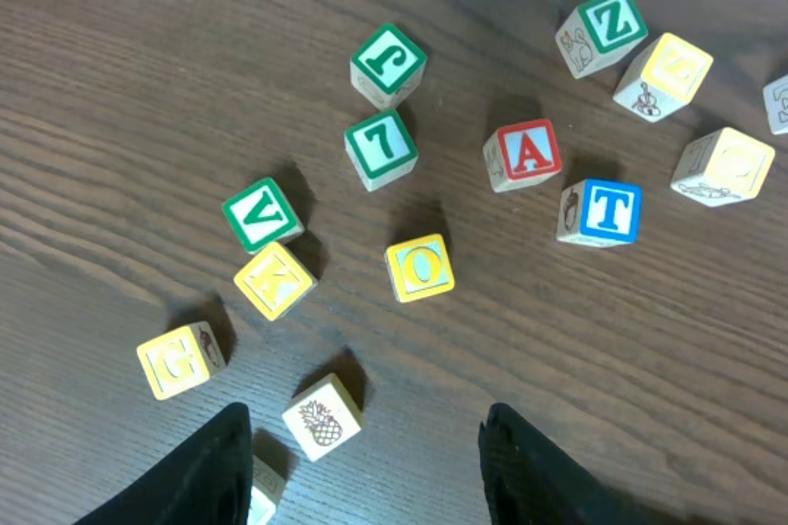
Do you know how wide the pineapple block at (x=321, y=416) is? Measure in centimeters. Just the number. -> 3.3
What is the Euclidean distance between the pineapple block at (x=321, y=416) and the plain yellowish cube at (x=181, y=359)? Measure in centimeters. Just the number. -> 7.7
